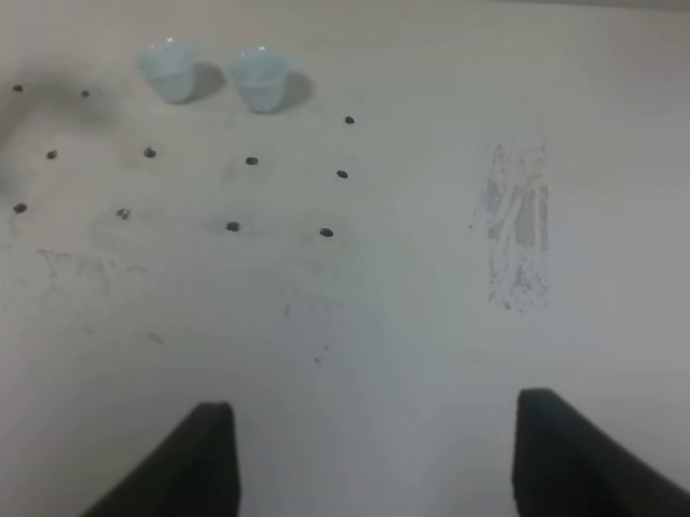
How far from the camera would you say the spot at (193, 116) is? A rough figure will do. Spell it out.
Five hundred eighty-one millimetres
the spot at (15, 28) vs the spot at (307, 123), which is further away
The spot at (15, 28)
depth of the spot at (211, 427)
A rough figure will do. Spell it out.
One hundred five millimetres
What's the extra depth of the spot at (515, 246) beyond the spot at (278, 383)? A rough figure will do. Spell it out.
Sixty-three millimetres
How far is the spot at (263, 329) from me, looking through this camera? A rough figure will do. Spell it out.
Four hundred thirty-six millimetres
